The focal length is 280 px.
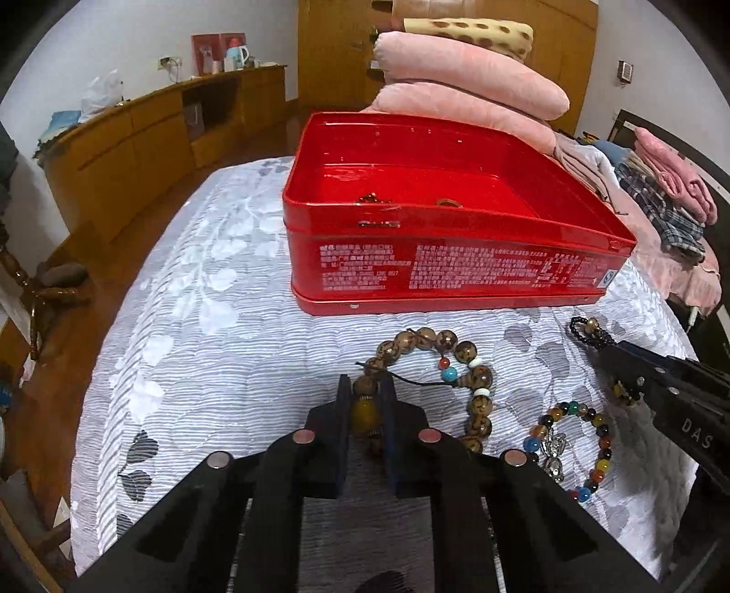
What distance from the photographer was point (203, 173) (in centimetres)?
136.1

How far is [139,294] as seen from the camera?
0.509 ft

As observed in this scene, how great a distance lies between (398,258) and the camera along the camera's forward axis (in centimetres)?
12.8

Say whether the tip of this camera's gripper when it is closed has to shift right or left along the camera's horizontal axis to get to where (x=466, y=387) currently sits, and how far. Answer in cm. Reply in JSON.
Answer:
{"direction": "right", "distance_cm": 5.1}

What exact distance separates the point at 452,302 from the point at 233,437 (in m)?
0.135

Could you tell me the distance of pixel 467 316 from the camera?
0.162 meters

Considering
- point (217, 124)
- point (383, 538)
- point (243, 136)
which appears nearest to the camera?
point (383, 538)

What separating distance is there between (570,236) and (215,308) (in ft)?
0.696

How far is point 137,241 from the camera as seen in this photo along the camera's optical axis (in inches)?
37.18

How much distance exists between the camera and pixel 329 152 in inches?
11.10

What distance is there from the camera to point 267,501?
49mm

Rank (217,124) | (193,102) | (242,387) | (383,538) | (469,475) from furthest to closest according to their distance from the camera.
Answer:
(217,124)
(193,102)
(242,387)
(383,538)
(469,475)

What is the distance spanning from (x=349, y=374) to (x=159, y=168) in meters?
1.644

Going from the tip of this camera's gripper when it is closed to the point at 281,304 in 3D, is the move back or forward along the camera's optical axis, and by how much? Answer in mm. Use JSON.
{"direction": "forward", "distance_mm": 28}

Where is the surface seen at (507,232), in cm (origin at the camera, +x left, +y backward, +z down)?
(-6.8, -12.0, -3.8)

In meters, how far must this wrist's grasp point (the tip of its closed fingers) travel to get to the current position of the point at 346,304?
0.043

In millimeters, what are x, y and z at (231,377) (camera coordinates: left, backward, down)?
(67, -126, 34)

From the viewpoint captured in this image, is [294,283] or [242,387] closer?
[242,387]

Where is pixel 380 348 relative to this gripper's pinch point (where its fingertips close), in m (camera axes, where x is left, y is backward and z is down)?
(-0.008, -0.010, -0.016)

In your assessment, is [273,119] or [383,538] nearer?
[383,538]

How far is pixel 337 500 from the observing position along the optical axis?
0.095 meters

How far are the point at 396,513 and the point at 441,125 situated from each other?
0.352m

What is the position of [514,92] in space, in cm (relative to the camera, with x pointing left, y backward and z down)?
(-45.8, -57.1, -67.0)

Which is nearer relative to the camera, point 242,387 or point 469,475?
point 469,475

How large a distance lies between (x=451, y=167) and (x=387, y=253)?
10.10 inches

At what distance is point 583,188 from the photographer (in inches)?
7.17

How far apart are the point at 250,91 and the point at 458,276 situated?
234.9cm
